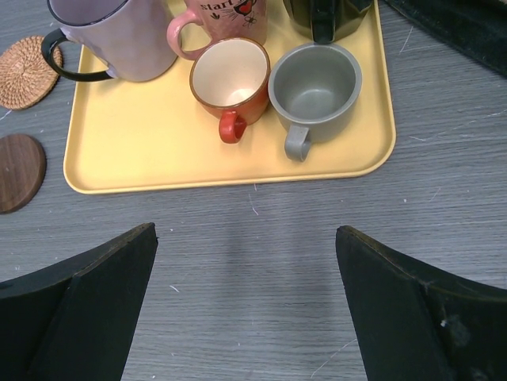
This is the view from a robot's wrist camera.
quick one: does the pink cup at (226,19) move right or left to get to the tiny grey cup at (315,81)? right
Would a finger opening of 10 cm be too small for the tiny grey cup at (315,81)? no
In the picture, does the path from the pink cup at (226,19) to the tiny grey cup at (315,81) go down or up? down
